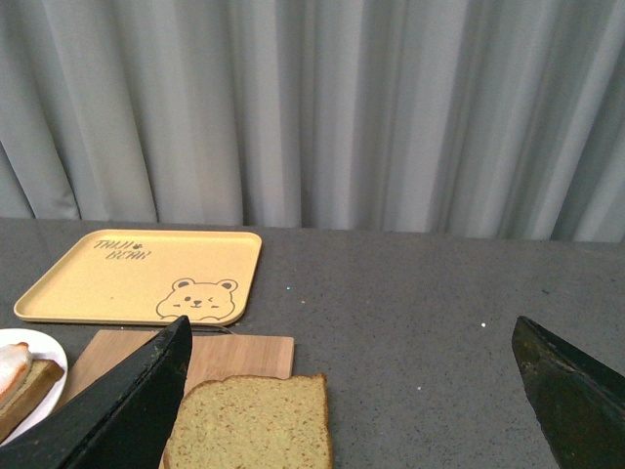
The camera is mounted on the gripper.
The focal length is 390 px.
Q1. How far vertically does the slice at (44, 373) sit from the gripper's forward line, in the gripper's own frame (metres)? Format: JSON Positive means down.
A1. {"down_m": 0.237}

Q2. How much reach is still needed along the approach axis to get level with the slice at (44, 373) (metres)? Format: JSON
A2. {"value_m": 0.187}

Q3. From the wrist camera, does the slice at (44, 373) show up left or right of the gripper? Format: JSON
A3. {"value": "left"}

